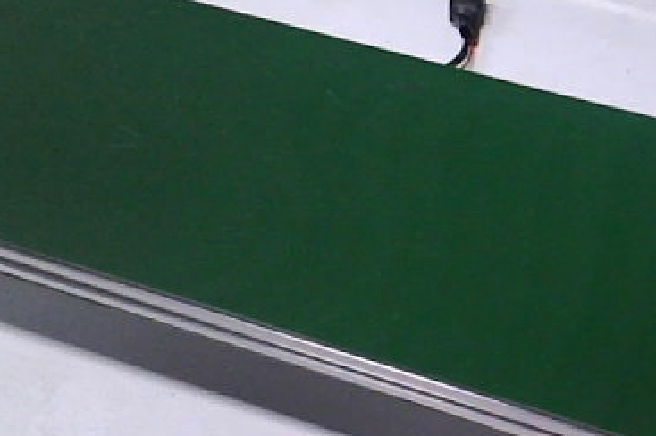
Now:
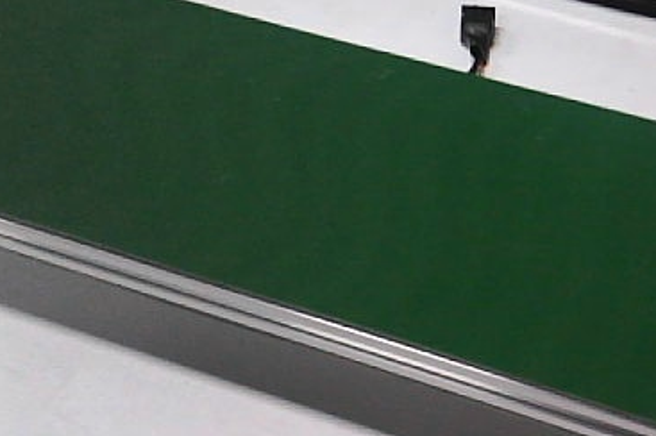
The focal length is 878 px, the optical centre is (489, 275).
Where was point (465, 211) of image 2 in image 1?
[454, 220]
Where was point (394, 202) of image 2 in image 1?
[379, 211]
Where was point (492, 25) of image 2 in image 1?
[482, 3]
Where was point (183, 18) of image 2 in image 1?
[158, 11]
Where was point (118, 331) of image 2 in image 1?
[103, 342]
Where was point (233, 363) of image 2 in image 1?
[220, 376]
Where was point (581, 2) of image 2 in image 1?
out of view
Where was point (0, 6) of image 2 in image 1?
out of view
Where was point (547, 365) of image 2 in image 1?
[539, 386]
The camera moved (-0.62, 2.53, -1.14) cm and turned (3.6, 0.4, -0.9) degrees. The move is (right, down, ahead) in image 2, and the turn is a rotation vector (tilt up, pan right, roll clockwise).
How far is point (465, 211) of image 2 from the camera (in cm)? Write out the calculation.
Same point in image 1: (454, 220)
Lens distortion: small
Corrected for the turn = (454, 220) rotated by (-3.6, -0.4, 0.9) degrees = (448, 275)
Disparity in y = 275 - 211 = 64 px
Pixels from centre = 275 - 275 = 0 px
Depth = (focal length · move down - pixels from centre · move ahead) / disparity = (878 · 2.53 - 0 · (-1.14)) / 64 = (2221.34 - 0) / 64 = 2221.34 / 64 = 34.7 cm
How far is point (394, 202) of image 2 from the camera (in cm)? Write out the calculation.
Same point in image 1: (379, 211)
Lens distortion: small
Corrected for the turn = (379, 211) rotated by (-3.6, -0.4, 0.9) degrees = (374, 264)
Disparity in y = 264 - 202 = 62 px
Pixels from centre = 264 - 275 = -11 px
Depth = (focal length · move down - pixels from centre · move ahead) / disparity = (878 · 2.53 - (-11) · (-1.14)) / 62 = (2221.34 - 12.54) / 62 = 2208.8 / 62 = 35.6 cm
